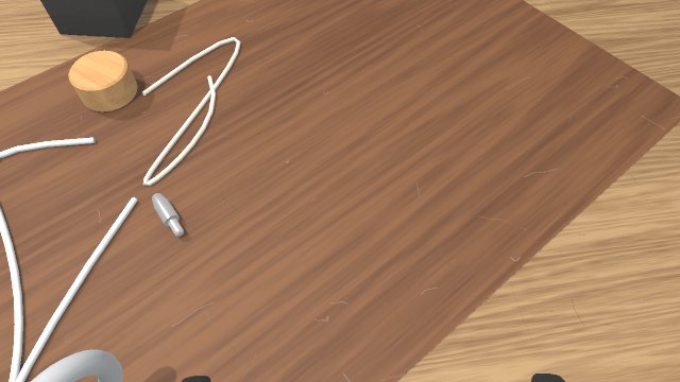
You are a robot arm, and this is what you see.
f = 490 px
<question>camera to the cylinder at pixel <103, 81> distance pls
[mm] Digits only.</question>
<answer>330</answer>
<question>Checking: how far is the plug at pixel <167, 213> from my camera right now? [mm] Digits only.</question>
<answer>290</answer>
<question>Give me the range from the camera to the spot at <254, 313>. [mm] Digits only.</question>
<answer>267</answer>
<question>Tell me how far into the scene the spot at <149, 381> sits, measured from the camera. [mm] Digits only.</question>
<answer>248</answer>
<question>Depth to the spot at <251, 5>, please. [mm] Digits only.</question>
<answer>411</answer>
<question>Out of the spot at <386, 309> and the spot at <413, 97>, which is closer in?</question>
<answer>spot at <386, 309></answer>
<question>From this vantage point, how far off is the spot at <221, 233>? [mm] Digits only.</question>
<answer>294</answer>
